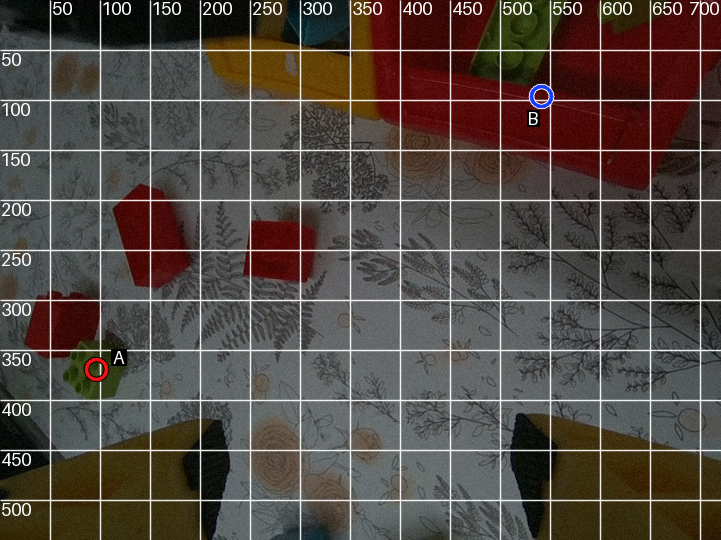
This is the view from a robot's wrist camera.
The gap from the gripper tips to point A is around 0.282 m.
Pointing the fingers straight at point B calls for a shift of 0.067 m right and 0.061 m up.
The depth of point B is 0.166 m.
